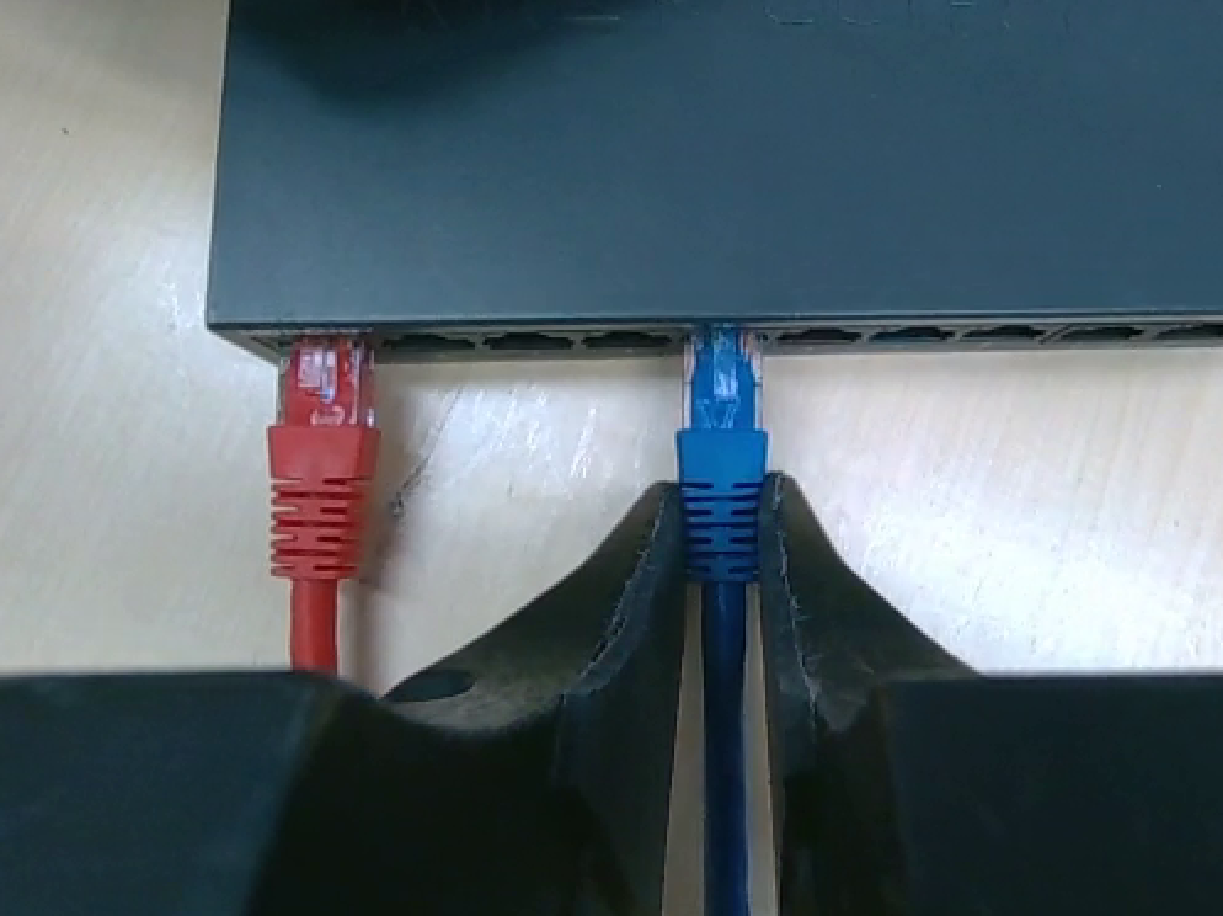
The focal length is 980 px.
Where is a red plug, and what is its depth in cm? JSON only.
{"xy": [323, 444], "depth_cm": 13.3}
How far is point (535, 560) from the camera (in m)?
0.150
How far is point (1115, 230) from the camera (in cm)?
14.2
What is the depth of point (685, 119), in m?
0.140
